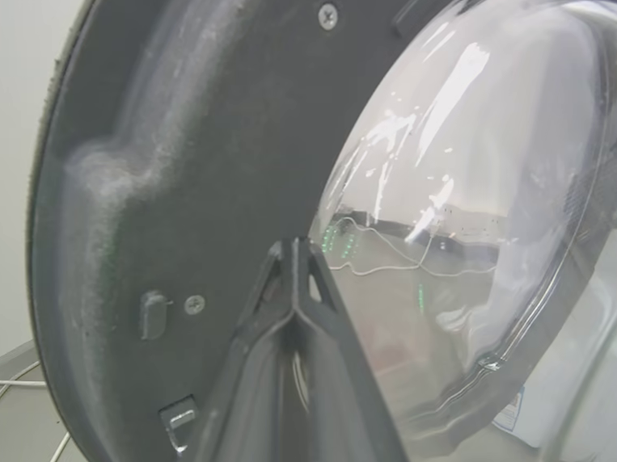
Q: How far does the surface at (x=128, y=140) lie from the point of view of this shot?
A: About 11.2 centimetres.
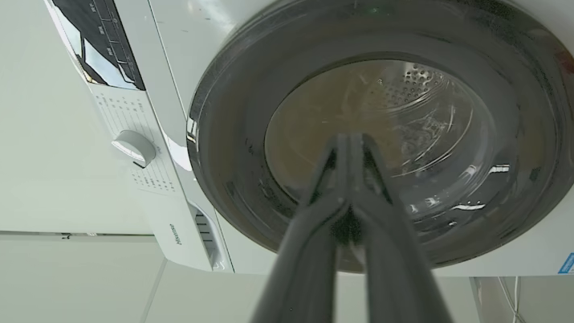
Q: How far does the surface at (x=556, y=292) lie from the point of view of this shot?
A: About 96.3 centimetres.
